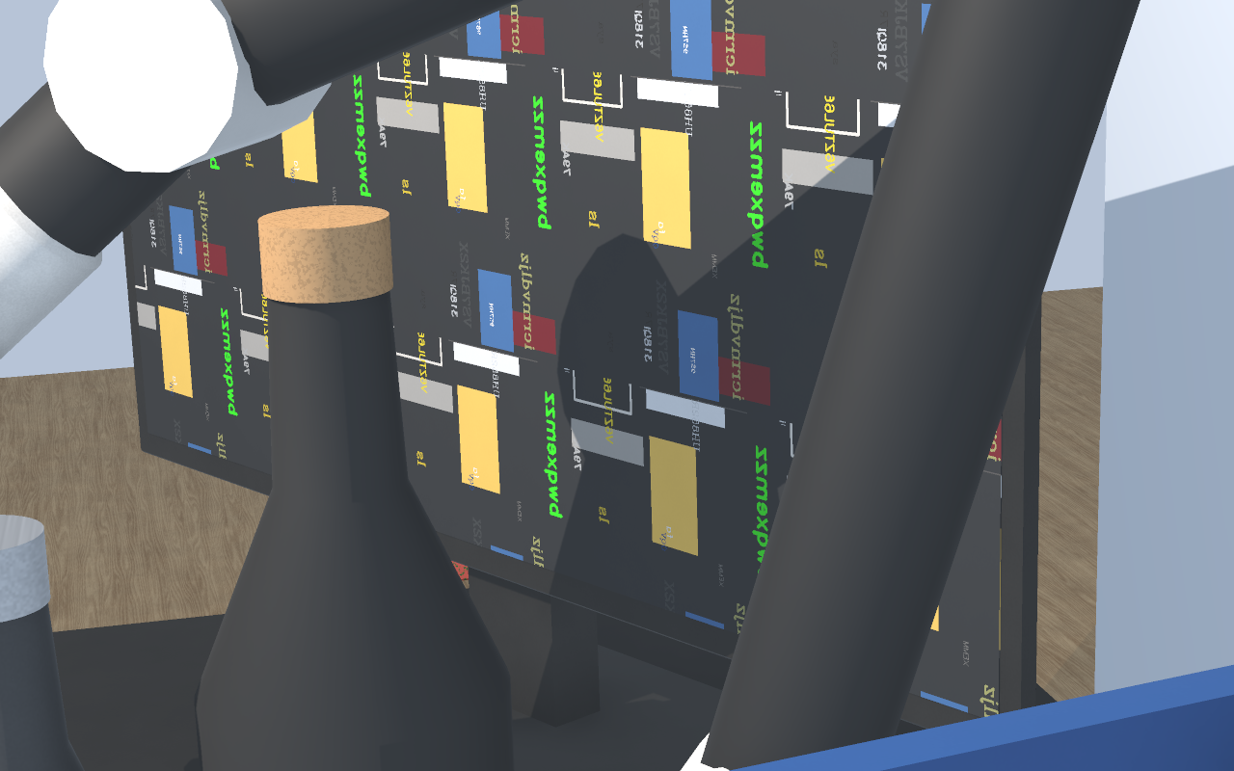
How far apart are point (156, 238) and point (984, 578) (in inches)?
20.33

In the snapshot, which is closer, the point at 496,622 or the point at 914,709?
the point at 914,709

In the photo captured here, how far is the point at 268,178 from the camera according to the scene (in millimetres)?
1059

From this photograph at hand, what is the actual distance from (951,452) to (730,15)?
9.93 inches

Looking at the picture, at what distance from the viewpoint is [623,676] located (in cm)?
104.8

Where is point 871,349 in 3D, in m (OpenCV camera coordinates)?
(0.067, -0.009, 0.618)

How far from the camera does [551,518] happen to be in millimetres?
951

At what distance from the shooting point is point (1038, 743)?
0.442m

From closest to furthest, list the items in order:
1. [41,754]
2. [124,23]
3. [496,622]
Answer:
[41,754] → [124,23] → [496,622]

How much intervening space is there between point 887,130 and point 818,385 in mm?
166

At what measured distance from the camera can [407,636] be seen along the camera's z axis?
21.28 inches

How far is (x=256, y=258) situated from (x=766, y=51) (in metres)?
0.348

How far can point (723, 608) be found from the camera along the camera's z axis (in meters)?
0.884

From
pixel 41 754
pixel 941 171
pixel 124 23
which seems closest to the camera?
pixel 41 754

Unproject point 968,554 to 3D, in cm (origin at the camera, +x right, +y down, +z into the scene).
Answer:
(11.7, 5.6, 78.6)

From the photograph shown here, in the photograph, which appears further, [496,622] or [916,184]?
[496,622]

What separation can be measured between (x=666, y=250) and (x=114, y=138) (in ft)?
0.740

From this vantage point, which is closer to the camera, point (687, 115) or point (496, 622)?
point (687, 115)

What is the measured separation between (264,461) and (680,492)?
0.946 feet

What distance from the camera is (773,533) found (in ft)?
2.144

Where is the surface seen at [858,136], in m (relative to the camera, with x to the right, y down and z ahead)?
(0.081, -0.083, 0.788)

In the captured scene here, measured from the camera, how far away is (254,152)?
1.063m

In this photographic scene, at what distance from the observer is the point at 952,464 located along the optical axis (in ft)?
2.048
